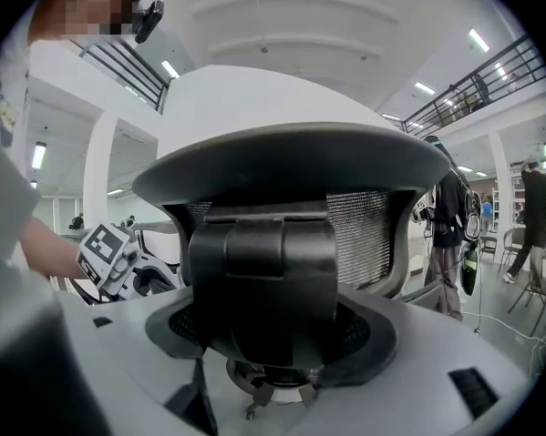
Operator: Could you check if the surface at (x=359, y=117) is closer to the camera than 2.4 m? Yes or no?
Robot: yes
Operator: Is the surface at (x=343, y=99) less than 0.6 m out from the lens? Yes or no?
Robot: no
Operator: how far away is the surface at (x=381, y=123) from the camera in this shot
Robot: Somewhere near 1.43 m.
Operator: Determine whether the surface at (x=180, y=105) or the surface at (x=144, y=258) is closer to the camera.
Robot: Should be the surface at (x=144, y=258).
